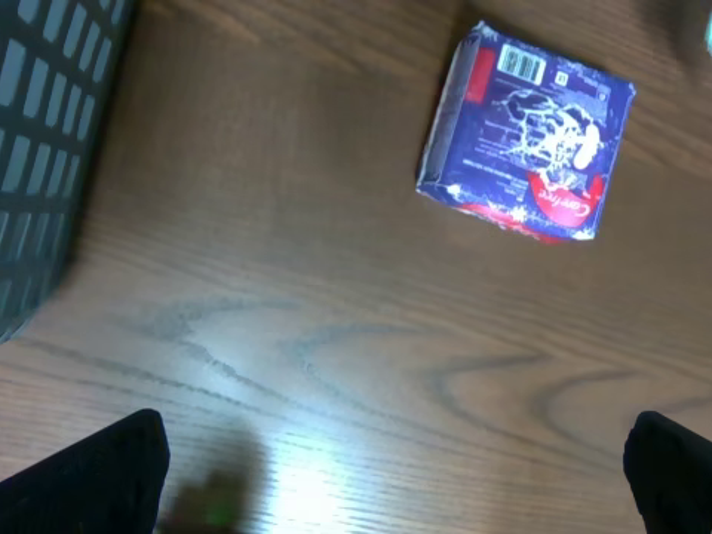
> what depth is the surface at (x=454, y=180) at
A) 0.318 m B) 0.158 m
A
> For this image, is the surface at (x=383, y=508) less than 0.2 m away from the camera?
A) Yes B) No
B
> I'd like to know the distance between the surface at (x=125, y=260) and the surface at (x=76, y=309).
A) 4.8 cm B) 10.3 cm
A
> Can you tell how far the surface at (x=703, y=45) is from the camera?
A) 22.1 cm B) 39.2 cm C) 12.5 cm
B
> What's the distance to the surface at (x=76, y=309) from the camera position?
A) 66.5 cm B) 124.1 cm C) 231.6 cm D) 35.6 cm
D
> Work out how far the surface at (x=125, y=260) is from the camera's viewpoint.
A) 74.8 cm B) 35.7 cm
B
